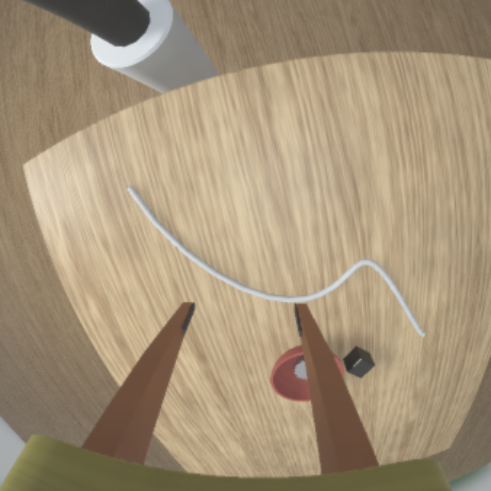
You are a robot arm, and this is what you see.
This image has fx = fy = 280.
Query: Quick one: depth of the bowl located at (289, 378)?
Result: About 314 millimeters
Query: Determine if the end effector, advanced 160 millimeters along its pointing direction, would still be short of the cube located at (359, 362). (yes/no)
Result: No
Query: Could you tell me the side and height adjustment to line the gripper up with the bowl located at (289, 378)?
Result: Right 47 millimeters and down 166 millimeters
